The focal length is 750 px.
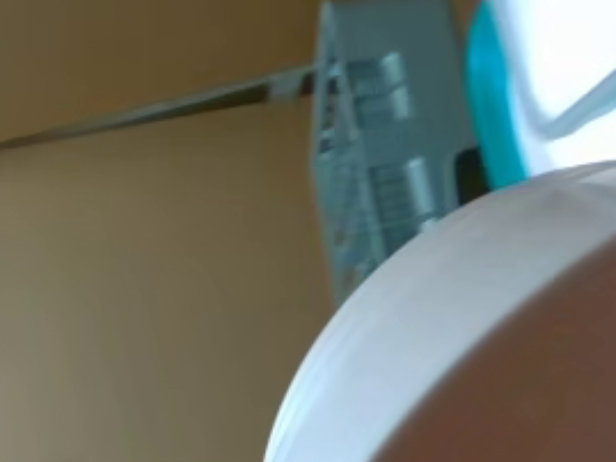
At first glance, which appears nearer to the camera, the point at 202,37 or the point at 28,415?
the point at 202,37

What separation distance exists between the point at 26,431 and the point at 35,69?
0.590 meters

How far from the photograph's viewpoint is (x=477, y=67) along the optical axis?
0.573 metres

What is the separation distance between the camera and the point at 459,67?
0.647 m

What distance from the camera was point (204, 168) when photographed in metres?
1.224

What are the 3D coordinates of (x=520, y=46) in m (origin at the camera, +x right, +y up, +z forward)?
(0.068, 0.059, 0.249)

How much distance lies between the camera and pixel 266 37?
889 mm

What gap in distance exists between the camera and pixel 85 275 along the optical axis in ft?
3.852

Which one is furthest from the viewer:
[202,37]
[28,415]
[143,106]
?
[28,415]

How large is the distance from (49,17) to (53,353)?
23.52 inches

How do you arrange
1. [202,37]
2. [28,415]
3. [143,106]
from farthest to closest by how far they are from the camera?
[28,415] > [143,106] > [202,37]

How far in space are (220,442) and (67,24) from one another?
66.6 centimetres

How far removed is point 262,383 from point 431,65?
65.6 cm

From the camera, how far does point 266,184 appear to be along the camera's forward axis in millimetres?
1223

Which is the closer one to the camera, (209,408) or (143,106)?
(143,106)

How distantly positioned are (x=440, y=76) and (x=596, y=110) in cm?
45.1

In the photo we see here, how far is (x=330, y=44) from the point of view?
0.717 metres

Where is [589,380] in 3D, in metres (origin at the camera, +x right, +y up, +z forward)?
(0.045, -0.024, 0.122)

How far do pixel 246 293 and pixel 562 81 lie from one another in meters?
0.967

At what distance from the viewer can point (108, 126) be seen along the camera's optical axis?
1228 mm

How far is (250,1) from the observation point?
79.8cm

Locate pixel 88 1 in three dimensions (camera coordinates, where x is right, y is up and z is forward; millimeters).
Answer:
(-215, 223, 724)

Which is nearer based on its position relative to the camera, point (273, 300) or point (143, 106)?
point (143, 106)
